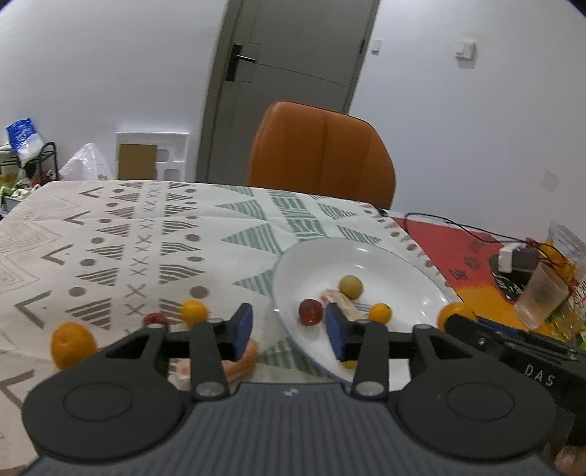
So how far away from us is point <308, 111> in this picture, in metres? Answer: 0.722 m.
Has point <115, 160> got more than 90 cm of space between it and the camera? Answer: Yes.
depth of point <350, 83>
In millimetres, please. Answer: 1503 mm.
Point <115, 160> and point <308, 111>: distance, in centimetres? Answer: 131.0 cm.
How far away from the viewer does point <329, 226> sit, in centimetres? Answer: 42.7 cm.
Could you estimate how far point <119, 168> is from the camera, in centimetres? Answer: 136.2 cm.
